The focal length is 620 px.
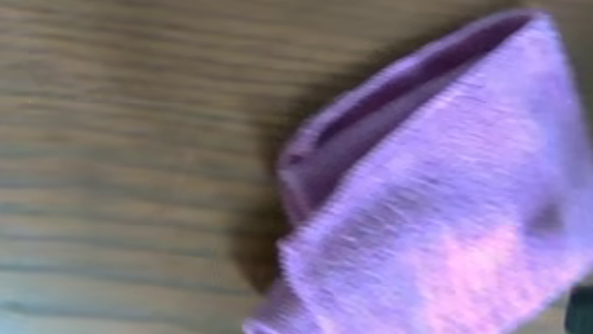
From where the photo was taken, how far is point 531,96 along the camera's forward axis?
0.26m

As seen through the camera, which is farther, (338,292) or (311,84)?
(311,84)

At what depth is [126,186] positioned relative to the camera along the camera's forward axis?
24.0cm

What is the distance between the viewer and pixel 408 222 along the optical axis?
0.24 meters

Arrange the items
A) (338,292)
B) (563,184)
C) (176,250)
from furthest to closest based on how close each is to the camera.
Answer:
(563,184)
(176,250)
(338,292)

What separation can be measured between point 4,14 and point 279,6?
0.344 feet

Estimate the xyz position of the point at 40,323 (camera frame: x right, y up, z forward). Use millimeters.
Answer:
(-98, -60, 230)

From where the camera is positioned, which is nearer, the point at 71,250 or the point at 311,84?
the point at 71,250

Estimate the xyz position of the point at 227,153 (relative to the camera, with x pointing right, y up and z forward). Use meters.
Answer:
(-0.028, 0.005, 0.254)

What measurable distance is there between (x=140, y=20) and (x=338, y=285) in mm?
125

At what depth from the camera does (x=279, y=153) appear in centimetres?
26.1

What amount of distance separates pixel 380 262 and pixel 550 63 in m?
0.11

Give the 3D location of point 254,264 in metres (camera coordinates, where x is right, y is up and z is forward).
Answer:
(-0.018, -0.041, 0.260)

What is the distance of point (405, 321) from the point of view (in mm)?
241

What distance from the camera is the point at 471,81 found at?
248mm

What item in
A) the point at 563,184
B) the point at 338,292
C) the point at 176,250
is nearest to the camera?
the point at 338,292

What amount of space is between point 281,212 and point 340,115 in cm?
4.8

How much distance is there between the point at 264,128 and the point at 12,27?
102 mm

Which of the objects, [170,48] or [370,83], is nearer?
[170,48]

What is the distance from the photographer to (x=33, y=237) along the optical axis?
228 millimetres

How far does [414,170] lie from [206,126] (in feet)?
0.28

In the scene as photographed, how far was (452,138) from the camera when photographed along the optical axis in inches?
9.74

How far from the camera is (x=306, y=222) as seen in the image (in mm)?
230
